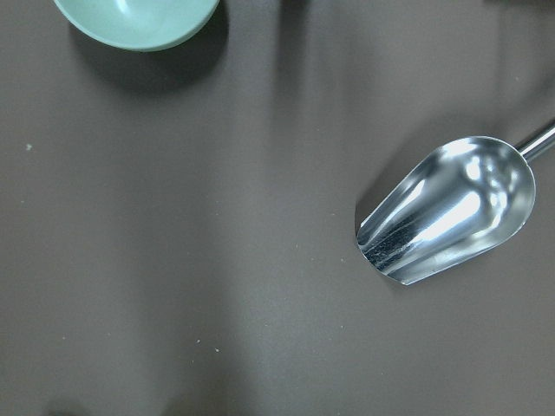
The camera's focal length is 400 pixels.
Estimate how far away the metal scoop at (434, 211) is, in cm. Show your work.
True size ≈ 14.8 cm
Endpoints: (360, 247), (529, 167)
Apparent size = √((529 − 360)² + (247 − 167)²) = 187 px
Depth = focal length × true size / apparent size = 400 × 14.8 / 187 = 31.7 cm
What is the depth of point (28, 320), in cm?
36.8
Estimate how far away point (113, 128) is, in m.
0.354
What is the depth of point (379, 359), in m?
0.383
